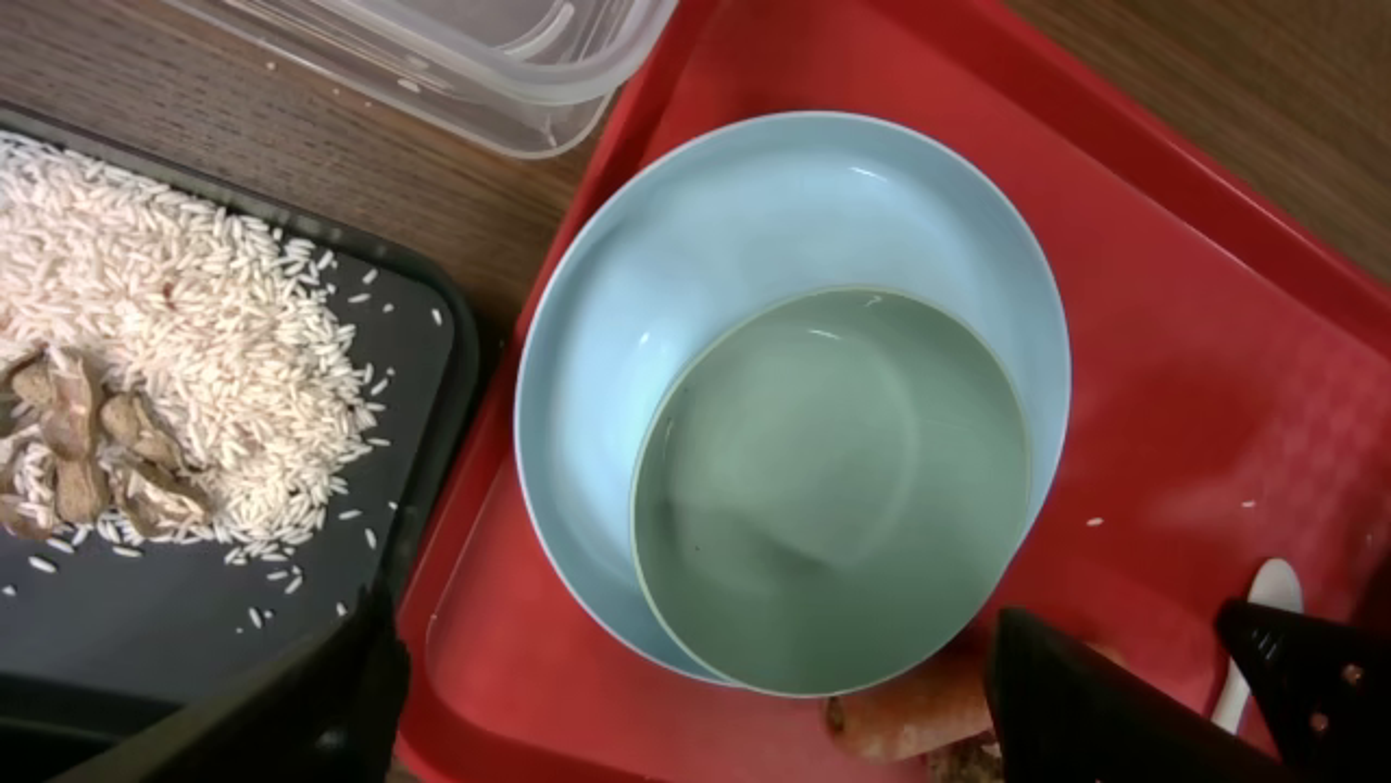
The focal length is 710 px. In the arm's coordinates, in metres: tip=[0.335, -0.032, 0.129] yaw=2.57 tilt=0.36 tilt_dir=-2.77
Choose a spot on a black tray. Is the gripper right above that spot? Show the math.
Black tray: pixel (122, 644)
Where the gripper would land: (603, 429)
Error right in the image ≈ -0.144 m
Error up in the image ≈ -0.061 m
Image right, in the arm's axes = (cos(yaw), sin(yaw)) = (cos(2.57), sin(2.57)) = (-0.841, 0.541)
Image up, in the arm's axes = (-sin(yaw), cos(yaw)) = (-0.541, -0.841)
Move = error right × image right + error up × image up = -0.144 × (-0.841, 0.541) + (-0.061) × (-0.541, -0.841) = (0.154, -0.027) m
Goal = tip + move = (0.335, -0.032) + (0.154, -0.027) = (0.489, -0.059) m
Distance to move = √(0.154² + (-0.027)²) = 0.156 m
Lined up (within 0.02 m)? 0.156 ≥ 0.02, so no
